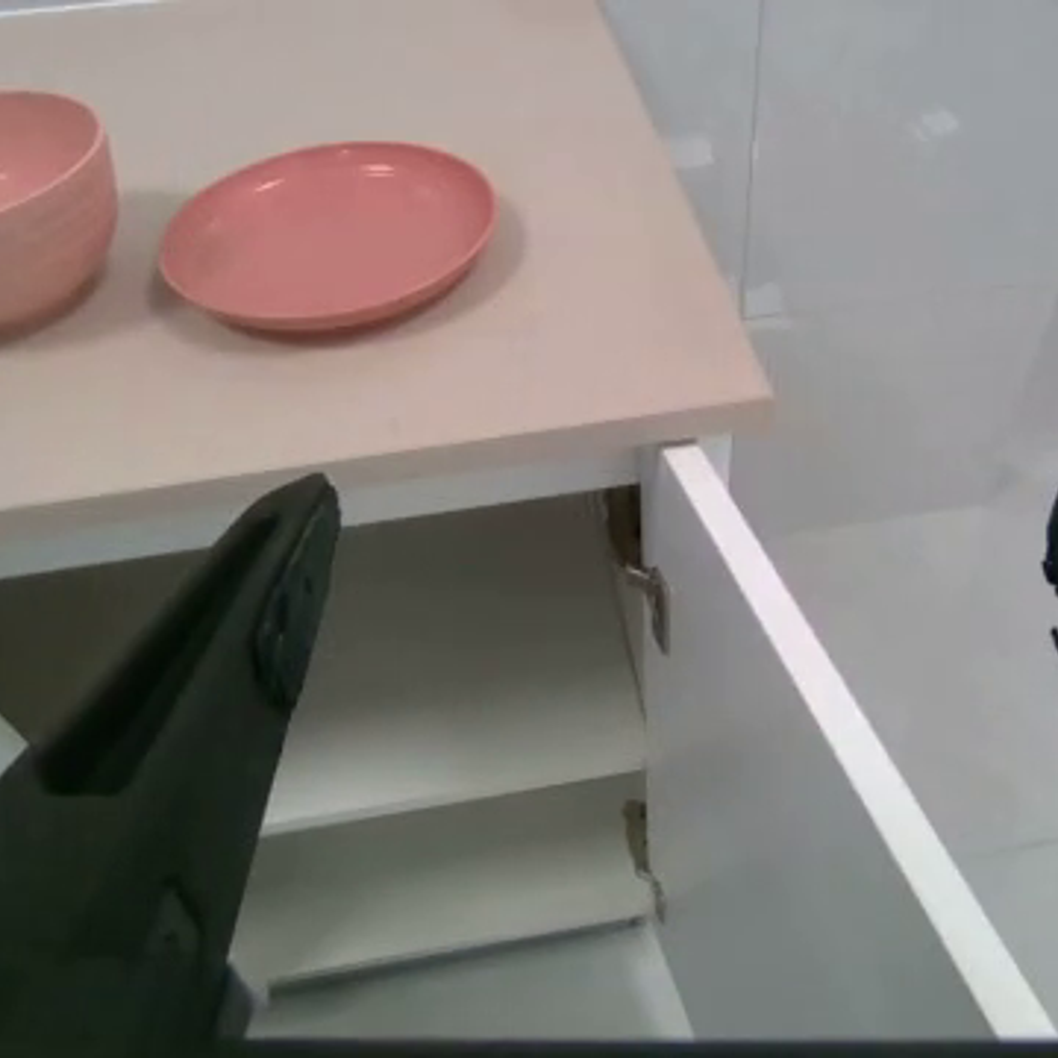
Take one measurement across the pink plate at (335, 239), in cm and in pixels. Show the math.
Physical size ≈ 16.8 cm
Endpoints: (160, 272), (498, 210)
Apparent size = √((498 − 160)² + (272 − 210)²) = 344 px
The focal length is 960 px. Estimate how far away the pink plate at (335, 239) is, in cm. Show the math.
Depth = focal length × physical size / apparent size = 960 × 16.8 / 344 = 46.9 cm
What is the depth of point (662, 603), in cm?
49.4
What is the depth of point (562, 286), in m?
0.47
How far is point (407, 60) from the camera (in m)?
0.67
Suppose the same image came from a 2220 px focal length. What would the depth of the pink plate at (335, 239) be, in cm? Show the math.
Depth = focal length × physical size / apparent size = 2220 × 16.8 / 344 = 108.4 cm
